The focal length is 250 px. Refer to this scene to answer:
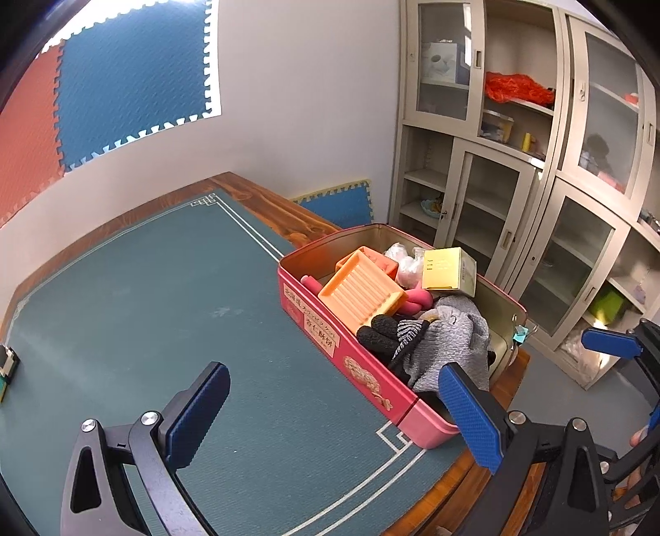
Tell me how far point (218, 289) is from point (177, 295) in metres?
0.065

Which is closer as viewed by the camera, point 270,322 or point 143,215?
point 270,322

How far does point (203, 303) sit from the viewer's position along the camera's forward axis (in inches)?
12.07

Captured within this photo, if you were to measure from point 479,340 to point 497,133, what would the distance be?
1.341 metres

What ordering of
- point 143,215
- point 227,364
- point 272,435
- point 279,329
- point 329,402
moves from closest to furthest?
point 272,435, point 329,402, point 227,364, point 279,329, point 143,215

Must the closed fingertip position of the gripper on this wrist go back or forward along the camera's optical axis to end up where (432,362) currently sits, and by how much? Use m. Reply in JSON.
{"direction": "forward", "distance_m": 0.036}

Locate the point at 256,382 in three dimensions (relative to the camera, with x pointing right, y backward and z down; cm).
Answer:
(-7.5, -22.9, 9.1)

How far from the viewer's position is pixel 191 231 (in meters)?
0.452

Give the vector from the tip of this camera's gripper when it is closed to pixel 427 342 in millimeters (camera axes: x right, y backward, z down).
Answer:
(68, -40, 2)

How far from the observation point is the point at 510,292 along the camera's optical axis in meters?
1.114

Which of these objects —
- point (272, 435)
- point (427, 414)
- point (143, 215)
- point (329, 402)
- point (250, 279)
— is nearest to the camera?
point (427, 414)

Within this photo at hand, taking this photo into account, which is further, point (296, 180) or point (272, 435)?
point (296, 180)

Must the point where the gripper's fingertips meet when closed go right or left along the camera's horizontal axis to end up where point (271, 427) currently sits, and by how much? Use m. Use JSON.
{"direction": "left", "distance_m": 0.054}

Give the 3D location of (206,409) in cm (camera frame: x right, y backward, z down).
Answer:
(-4.7, -7.8, 4.4)

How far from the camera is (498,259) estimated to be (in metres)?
1.094

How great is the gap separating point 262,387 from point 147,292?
256 millimetres

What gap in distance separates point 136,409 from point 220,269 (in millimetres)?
237

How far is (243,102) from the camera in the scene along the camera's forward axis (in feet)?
2.202

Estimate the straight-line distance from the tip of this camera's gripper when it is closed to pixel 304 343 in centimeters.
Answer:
14.1

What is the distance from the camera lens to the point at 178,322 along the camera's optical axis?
28.1 centimetres

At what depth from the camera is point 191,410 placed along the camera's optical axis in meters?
0.069

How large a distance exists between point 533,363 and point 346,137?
150.3cm

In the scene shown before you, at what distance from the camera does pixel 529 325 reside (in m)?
1.087

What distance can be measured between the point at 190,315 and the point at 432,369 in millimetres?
285

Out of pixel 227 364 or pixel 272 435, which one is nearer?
pixel 272 435

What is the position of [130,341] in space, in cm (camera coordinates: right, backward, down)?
(-26.6, -25.1, 6.8)

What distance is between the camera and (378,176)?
1311 millimetres
